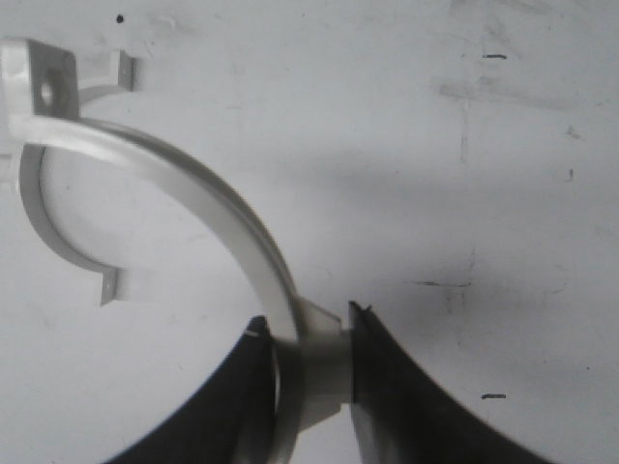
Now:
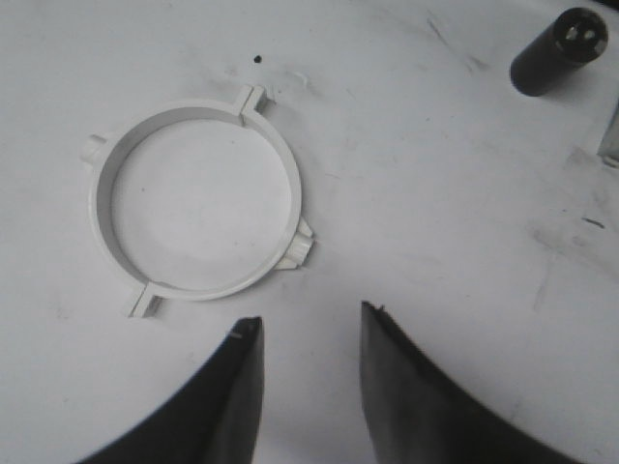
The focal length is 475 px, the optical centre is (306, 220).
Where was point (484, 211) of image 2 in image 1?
[386, 86]
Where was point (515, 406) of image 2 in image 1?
[470, 253]
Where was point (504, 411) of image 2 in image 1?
[460, 260]
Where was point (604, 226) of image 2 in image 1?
[506, 56]
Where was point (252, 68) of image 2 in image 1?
[118, 29]
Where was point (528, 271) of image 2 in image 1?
[445, 127]
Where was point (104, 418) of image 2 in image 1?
[121, 388]
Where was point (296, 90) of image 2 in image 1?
[167, 36]
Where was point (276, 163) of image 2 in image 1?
[177, 116]
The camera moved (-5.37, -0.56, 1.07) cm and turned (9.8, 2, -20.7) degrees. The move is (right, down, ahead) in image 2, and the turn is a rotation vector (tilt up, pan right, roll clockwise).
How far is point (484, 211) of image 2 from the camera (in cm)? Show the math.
In image 1: (386, 86)
Lens distortion: small
Corrected for the turn = (386, 86) rotated by (-9.8, -2, 20.7) degrees = (394, 202)
Shift in x = 394 − 484 = -90 px
Pixels from centre = 394 − 306 = 88 px
Depth = (focal length × move right − pixels from centre × move ahead) / shift = (475 × (-5.37) − 88 × 1.07) / (-90) = (-2550.75 − 94.16) / (-90) = -2644.91 / (-90) = 29.4 cm
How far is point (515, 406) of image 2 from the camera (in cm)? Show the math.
In image 1: (470, 253)
Lens distortion: small
Corrected for the turn = (470, 253) rotated by (-9.8, -2, 20.7) degrees = (420, 389)
Shift in x = 420 − 515 = -95 px
Pixels from centre = 420 − 306 = 114 px
Depth = (focal length × move right − pixels from centre × move ahead) / shift = (475 × (-5.37) − 114 × 1.07) / (-95) = (-2550.75 − 121.98) / (-95) = -2672.73 / (-95) = 28.1 cm
